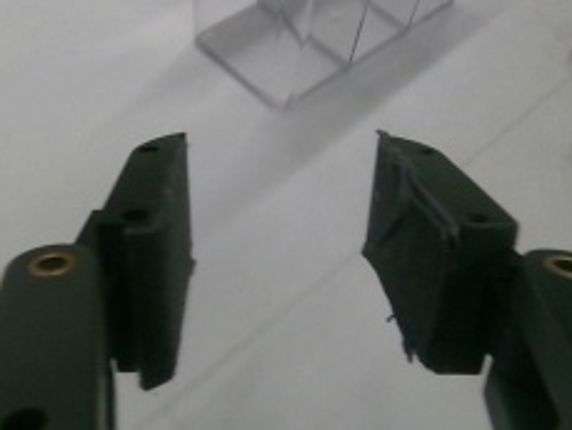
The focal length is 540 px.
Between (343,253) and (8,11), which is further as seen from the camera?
(8,11)

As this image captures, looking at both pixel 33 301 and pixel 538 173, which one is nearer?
pixel 33 301

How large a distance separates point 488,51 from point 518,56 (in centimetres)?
1.4

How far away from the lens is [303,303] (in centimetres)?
17.8

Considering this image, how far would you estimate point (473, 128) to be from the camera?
0.233 m

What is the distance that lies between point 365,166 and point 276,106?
45mm

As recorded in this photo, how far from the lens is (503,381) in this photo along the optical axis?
8.1cm

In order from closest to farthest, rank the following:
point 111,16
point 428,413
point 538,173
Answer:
point 428,413, point 538,173, point 111,16

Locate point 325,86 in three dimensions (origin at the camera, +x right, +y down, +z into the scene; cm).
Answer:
(1.7, -5.5, 23.6)

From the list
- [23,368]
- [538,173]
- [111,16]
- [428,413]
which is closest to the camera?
[23,368]

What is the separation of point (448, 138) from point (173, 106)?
113 mm

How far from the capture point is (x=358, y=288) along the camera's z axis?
0.604ft

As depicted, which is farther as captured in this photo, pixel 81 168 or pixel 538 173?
pixel 538 173

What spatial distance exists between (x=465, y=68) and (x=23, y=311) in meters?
0.232

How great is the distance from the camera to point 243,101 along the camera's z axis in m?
0.226

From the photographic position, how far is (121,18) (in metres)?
0.245

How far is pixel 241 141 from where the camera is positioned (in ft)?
0.702

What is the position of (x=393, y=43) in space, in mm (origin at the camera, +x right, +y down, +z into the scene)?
(49, -79, 257)

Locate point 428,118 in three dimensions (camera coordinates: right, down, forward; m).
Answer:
(0.059, -0.040, 0.233)

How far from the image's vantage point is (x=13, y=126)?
20.4 centimetres

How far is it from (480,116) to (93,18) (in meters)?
0.176

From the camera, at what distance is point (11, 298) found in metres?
0.070

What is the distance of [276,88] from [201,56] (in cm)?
3.7
